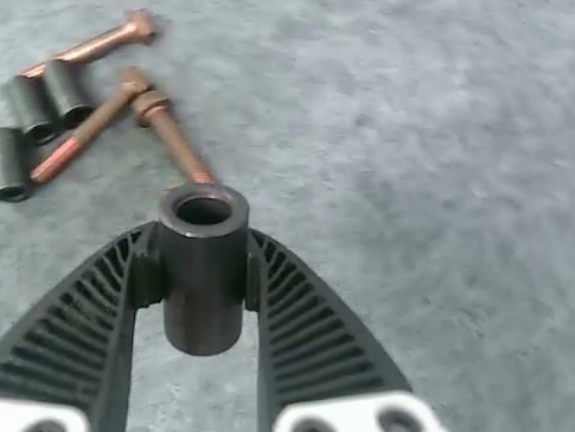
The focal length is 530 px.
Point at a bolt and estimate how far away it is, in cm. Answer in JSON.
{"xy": [134, 82], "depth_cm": 26.3}
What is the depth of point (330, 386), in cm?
8.5
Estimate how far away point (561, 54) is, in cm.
25.1
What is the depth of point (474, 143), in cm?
24.0
